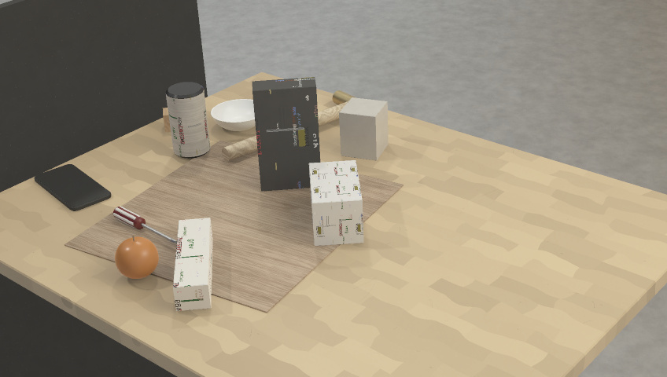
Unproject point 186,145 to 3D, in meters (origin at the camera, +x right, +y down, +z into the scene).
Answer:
(-0.257, -0.075, 1.783)

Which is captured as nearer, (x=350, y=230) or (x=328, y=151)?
(x=350, y=230)

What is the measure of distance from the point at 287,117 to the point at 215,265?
280mm

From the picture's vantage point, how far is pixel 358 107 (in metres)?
1.762

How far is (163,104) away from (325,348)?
1.048 metres

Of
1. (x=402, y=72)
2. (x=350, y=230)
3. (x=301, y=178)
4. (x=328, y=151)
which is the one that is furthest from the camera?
(x=402, y=72)

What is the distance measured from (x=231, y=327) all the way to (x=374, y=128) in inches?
20.29

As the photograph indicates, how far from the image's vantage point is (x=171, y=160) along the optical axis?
1801mm

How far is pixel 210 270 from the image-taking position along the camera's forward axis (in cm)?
144.6

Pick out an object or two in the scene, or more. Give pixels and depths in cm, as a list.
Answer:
- bowl (234, 115): 193.9 cm

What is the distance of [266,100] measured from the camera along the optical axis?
5.263 feet

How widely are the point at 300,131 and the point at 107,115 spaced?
0.631m

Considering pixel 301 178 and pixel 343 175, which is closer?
pixel 343 175

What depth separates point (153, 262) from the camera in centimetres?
145.3

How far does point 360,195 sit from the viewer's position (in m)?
1.506

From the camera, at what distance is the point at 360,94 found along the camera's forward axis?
13.631 ft

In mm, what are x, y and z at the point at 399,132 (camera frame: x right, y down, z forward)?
(122, -103, 1861)

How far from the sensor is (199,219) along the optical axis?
1532 millimetres
